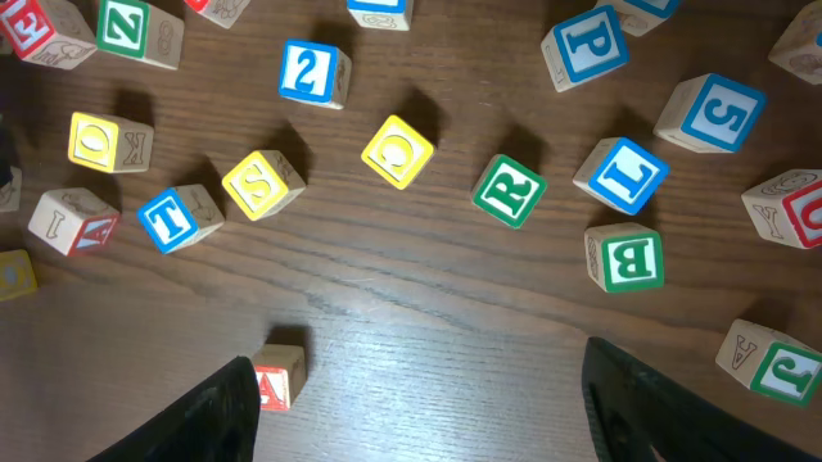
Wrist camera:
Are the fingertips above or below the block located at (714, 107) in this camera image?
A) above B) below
B) below
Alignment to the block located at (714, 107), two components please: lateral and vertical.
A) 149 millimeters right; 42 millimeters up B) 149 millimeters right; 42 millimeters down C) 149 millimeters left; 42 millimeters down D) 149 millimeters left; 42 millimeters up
A) 149 millimeters right; 42 millimeters up
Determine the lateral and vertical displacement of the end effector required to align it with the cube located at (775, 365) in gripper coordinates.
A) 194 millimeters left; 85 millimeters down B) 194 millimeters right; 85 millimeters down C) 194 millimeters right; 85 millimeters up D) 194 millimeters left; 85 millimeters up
B) 194 millimeters right; 85 millimeters down
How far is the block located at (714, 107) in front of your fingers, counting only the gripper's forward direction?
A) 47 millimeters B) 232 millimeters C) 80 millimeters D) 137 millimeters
D) 137 millimeters
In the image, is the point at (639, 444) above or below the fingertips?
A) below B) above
A) below
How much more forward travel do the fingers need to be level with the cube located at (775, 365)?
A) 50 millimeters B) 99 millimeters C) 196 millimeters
B) 99 millimeters
